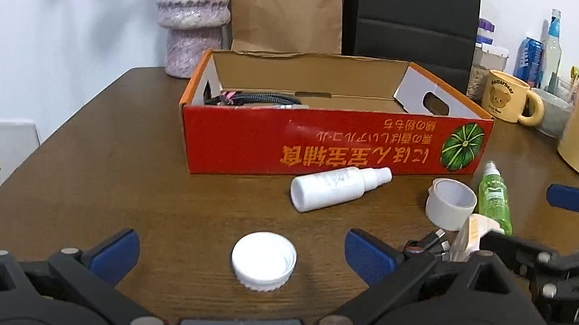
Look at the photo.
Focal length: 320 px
Q1. Suppose the white cap seen at (264,260) is moved to where the green spray bottle seen at (494,198) now sits. Which way does it go in the image, left or right?
A1. right

Q2. If the white spray bottle seen at (335,187) and the green spray bottle seen at (494,198) were packed into a tray keeping their left-to-right order from the photo, which end would the green spray bottle seen at (494,198) go in, right or left?
A2. right

Q3. Is it accurate to tell a viewer of this photo that the yellow bear mug sits on the left side of the white spray bottle seen at (335,187)?
A3. no

Q4. In a re-render with exponential distance fog, which would show stronger contrast, the yellow bear mug or the white cap seen at (264,260)?
A4. the white cap

